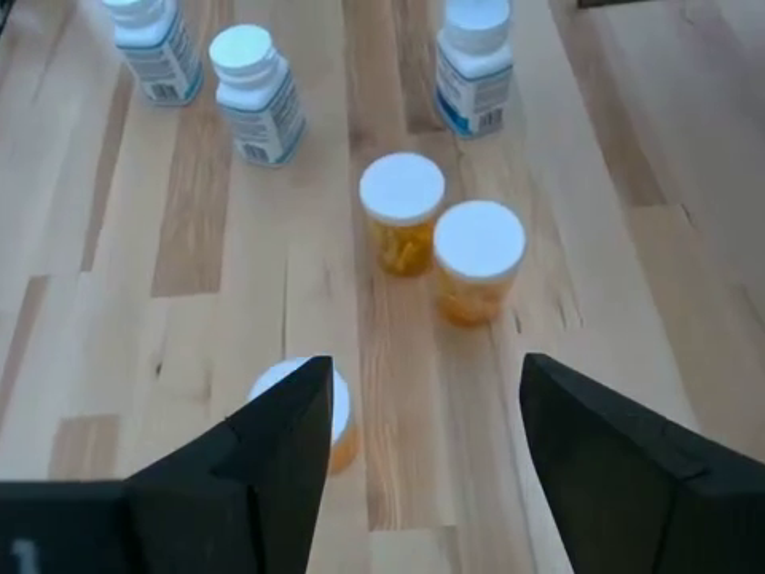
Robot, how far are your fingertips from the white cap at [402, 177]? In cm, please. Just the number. 18.8
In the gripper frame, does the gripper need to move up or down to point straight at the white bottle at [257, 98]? up
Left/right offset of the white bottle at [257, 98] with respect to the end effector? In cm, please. 8.8 to the left
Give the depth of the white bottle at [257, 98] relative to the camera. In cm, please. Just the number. 32.5
